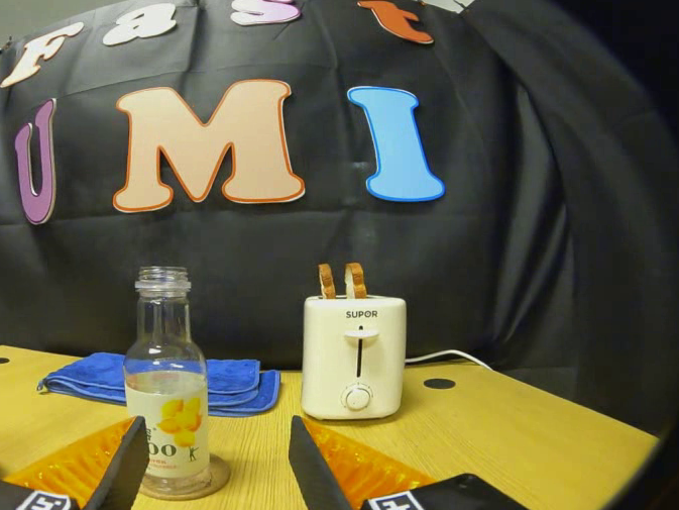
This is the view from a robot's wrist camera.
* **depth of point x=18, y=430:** 16.5 cm.
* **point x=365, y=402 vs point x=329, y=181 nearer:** Point x=365, y=402.
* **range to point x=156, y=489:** 15.9 cm.
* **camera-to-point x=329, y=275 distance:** 44.8 cm.
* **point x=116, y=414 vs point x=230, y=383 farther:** Point x=230, y=383.
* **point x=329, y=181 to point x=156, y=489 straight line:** 59.0 cm.
